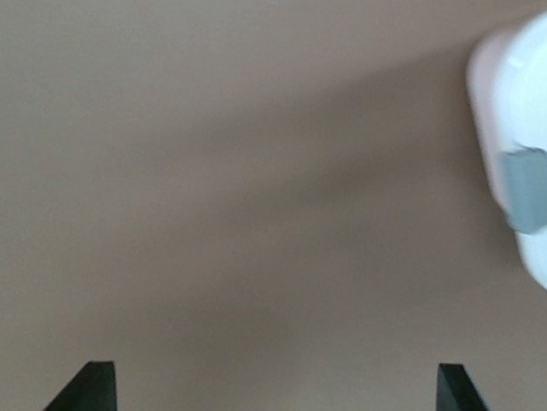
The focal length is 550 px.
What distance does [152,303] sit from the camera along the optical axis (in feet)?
1.82

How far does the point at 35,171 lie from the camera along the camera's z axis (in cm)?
49.8

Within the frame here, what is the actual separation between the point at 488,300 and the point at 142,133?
1.158 feet

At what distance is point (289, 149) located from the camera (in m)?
0.48

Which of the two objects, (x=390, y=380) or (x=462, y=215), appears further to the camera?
(x=390, y=380)

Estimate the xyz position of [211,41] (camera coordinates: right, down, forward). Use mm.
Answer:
(-51, -136, 447)

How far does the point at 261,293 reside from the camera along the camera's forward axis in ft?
1.79

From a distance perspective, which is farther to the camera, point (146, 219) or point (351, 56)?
point (146, 219)

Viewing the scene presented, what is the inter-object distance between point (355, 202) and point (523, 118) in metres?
0.17

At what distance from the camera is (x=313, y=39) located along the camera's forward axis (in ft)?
1.45

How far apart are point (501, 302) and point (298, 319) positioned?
0.650ft

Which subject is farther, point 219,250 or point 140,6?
point 219,250

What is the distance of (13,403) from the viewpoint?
598 mm

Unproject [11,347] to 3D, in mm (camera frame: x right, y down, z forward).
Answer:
(-261, 141, 571)

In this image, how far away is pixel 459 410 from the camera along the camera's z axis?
126 millimetres

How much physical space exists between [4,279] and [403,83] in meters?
0.41

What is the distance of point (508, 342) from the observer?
0.53 meters

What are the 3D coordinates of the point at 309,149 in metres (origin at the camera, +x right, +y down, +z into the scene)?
(0.032, -0.050, 0.481)

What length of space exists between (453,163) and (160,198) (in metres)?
0.26

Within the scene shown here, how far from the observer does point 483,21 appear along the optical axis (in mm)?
389

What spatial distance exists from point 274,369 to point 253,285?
0.10 m
